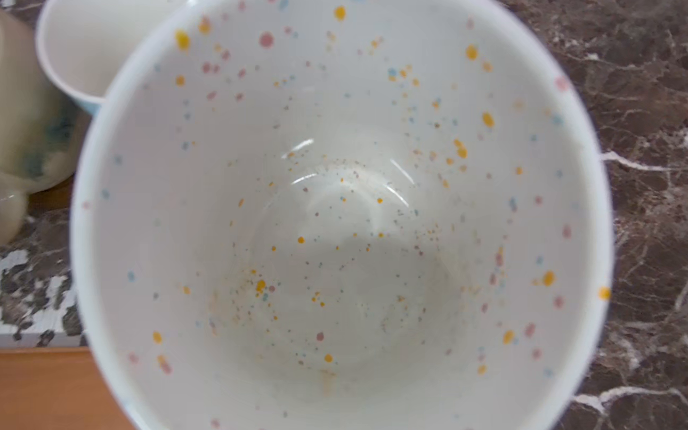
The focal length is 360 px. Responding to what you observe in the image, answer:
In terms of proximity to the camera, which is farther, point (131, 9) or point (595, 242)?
point (131, 9)

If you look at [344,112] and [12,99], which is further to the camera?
[12,99]

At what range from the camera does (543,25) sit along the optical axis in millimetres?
330

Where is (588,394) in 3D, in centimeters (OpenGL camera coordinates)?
(16.3, -11.3, -23.4)

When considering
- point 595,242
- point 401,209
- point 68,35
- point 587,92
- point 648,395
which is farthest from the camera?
point 587,92

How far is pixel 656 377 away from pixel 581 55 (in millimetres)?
241

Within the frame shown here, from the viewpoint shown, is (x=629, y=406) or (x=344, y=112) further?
(x=629, y=406)

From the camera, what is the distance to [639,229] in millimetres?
272

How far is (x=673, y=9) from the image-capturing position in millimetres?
338

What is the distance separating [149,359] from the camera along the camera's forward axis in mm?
61

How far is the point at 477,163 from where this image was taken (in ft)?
0.285

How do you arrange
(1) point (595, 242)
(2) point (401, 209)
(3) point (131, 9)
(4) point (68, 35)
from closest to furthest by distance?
(1) point (595, 242)
(2) point (401, 209)
(4) point (68, 35)
(3) point (131, 9)

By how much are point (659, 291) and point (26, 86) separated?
1.388 feet

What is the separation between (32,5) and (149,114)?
1.300ft

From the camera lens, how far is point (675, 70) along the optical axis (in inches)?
12.48

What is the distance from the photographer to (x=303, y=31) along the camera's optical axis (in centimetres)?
7.5

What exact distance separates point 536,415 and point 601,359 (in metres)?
0.246

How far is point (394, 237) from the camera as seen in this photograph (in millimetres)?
128

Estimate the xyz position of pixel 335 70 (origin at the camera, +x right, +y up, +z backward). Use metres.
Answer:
(-0.002, 0.030, -0.085)

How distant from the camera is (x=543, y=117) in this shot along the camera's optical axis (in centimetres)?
6.6

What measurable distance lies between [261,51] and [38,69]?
21.6cm

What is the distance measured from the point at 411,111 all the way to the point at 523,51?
0.031 metres

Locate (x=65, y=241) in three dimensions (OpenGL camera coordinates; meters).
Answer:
(-0.208, -0.019, -0.263)
